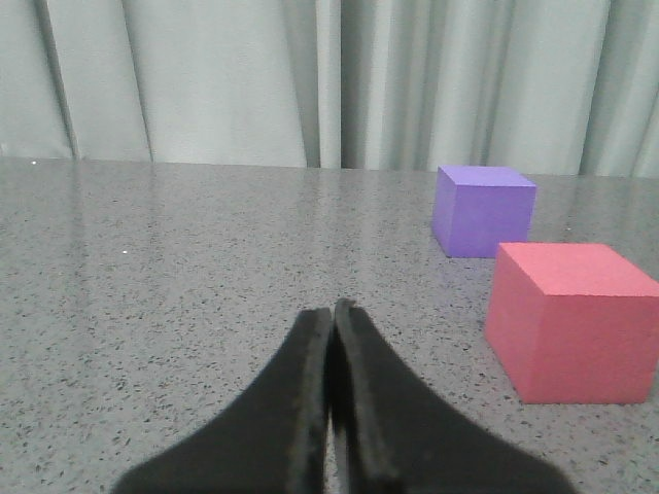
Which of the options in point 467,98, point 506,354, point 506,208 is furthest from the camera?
point 467,98

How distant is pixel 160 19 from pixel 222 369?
0.48 meters

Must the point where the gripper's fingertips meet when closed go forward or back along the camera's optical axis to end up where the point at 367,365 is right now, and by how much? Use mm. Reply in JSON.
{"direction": "back", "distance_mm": 31}

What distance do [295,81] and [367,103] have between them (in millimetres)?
94

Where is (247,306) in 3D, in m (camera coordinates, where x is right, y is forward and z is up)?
(-0.052, 0.321, -0.051)

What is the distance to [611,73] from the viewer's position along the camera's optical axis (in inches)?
24.30

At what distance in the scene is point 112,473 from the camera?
0.654ft

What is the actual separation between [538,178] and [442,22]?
224 mm

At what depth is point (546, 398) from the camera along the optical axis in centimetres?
24.4

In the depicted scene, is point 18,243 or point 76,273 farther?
point 18,243

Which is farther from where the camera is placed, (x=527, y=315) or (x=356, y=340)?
(x=527, y=315)

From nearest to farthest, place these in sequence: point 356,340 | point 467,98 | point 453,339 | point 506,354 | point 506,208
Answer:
point 356,340
point 506,354
point 453,339
point 506,208
point 467,98

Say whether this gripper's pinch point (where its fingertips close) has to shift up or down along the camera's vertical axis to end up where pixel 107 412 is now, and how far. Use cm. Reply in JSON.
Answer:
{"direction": "down", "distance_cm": 5.1}

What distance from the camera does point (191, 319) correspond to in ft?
1.00

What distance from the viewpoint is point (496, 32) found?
61.4 cm

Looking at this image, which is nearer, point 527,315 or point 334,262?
point 527,315

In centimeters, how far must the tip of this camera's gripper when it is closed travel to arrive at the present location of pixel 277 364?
3.4

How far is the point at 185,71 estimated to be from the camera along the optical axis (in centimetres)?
61.5

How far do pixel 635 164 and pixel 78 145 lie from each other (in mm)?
705

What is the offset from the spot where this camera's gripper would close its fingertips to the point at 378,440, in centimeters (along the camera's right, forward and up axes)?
(0.6, -5.5, 0.7)

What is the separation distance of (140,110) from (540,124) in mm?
492

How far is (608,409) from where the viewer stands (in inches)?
9.55

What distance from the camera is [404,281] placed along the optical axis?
0.36 metres

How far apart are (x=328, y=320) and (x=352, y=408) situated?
0.088ft

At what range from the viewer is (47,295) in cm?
32.6

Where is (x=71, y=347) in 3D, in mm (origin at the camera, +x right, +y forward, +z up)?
(-139, 275, -65)

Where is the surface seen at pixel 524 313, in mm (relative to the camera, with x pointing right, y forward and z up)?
(93, 245, -42)
